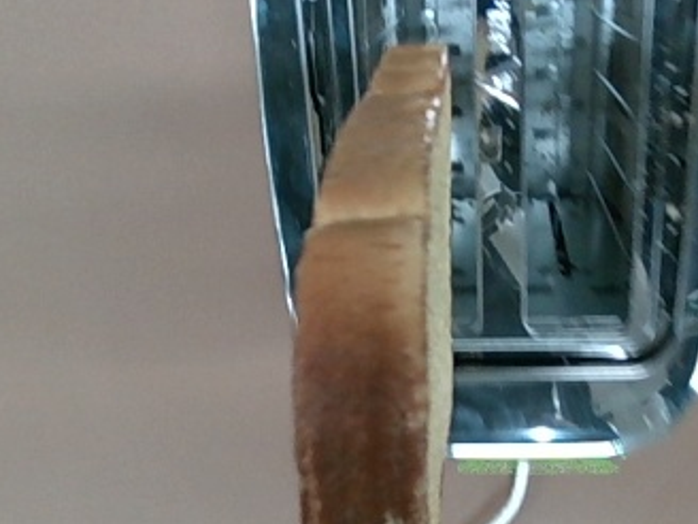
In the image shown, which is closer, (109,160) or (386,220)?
(386,220)

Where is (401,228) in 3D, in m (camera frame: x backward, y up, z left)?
(-0.121, 0.005, -0.008)

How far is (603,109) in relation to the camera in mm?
261

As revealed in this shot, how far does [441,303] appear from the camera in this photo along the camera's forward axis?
142 millimetres

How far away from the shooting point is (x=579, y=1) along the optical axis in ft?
0.809

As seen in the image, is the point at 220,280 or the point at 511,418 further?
the point at 220,280

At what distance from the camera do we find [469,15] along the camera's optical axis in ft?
0.808

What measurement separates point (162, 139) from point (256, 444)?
20.2 cm

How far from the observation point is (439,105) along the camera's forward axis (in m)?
0.153

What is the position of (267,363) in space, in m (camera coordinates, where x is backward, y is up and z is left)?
(-0.512, -0.062, 0.049)

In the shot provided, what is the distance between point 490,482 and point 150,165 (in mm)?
284

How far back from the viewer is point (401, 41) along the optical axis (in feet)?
0.837

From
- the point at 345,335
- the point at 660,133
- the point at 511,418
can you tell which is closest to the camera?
the point at 345,335

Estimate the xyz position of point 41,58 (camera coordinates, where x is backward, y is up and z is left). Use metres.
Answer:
(-0.461, 0.109, 0.164)

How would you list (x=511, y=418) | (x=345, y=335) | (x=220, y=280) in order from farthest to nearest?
(x=220, y=280) > (x=511, y=418) > (x=345, y=335)

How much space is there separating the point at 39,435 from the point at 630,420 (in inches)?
16.18

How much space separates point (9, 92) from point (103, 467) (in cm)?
24.8

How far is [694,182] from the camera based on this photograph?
9.89 inches

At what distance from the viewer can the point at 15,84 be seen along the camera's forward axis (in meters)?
0.469

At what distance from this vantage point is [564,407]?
28.8 cm

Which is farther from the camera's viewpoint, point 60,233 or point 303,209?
point 60,233
